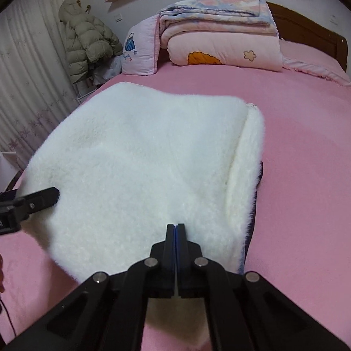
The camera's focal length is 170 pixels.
Operator: closer to camera: the spot at x=194, y=45 or the spot at x=151, y=276?
Robot: Closer: the spot at x=151, y=276
Operator: closer to camera: the spot at x=253, y=239 or the spot at x=67, y=212?
Robot: Closer: the spot at x=67, y=212
Operator: closer to camera: the spot at x=284, y=165 or the spot at x=191, y=235?
Robot: Closer: the spot at x=191, y=235
Operator: distance the spot at x=67, y=212 and the spot at x=290, y=111
Robot: That's roughly 22.5 inches.
Operator: The spot at x=191, y=235 to the spot at x=194, y=45, how far?
Robot: About 36.2 inches, straight-line.
Operator: How far apart are the spot at x=151, y=276 and the spot at x=253, y=239 in real space, point to point?
Robot: Somewhere around 7.5 inches.
